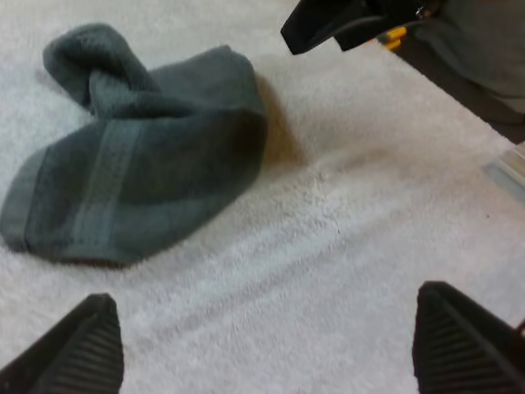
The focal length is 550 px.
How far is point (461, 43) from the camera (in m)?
1.276
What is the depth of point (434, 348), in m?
0.094
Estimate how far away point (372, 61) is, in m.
0.700
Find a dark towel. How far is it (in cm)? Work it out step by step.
Pixel: (171, 149)
Endpoints: (62, 139), (257, 174)
Size in the image = sqrt((257 - 62)^2 + (174 - 139)^2) = 198 px
Real size: about 16.7 cm
Distance = focal length * real size / size in the image = 550 * 16.7 / 198 = 46.4 cm
